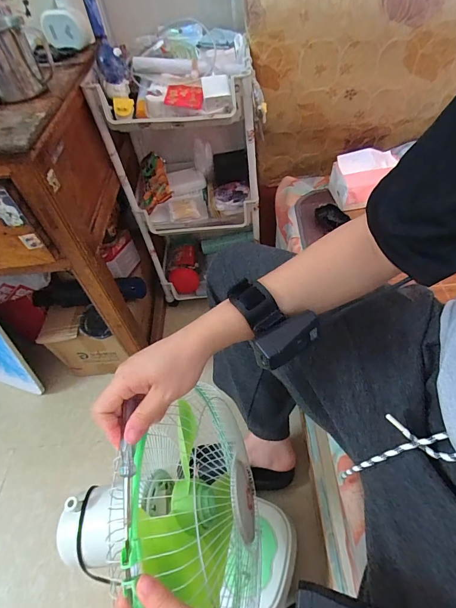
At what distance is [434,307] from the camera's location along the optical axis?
40.3 cm

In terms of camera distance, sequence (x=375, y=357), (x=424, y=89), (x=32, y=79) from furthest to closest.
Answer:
1. (x=424, y=89)
2. (x=32, y=79)
3. (x=375, y=357)

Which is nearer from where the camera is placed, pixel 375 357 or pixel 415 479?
pixel 415 479

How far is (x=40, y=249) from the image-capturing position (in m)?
0.546

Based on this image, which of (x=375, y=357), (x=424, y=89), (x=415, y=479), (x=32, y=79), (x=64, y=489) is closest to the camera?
(x=415, y=479)

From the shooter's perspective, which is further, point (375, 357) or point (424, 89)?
point (424, 89)

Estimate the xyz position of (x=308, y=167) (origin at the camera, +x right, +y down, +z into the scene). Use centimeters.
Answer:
(21.2, -35.5, 89.0)

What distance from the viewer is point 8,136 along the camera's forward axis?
0.433 m

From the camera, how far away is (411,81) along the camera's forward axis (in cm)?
69.9

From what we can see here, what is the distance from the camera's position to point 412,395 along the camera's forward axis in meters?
0.355

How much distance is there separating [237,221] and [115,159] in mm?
303

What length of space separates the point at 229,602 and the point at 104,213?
0.714m

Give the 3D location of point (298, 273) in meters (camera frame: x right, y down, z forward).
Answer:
(0.073, -0.031, 0.347)

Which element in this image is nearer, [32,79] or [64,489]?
[32,79]

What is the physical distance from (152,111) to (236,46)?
8.71 inches

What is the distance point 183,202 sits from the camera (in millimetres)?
881

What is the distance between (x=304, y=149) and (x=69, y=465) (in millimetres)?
953

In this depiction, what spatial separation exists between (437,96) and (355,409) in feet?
2.361

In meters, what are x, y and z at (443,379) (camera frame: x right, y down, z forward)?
(0.217, 0.076, 0.324)

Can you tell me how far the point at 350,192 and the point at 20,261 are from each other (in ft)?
2.113

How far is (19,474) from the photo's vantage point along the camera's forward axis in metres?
0.809

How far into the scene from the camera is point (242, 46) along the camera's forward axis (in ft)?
2.258

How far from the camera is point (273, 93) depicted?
0.718 m
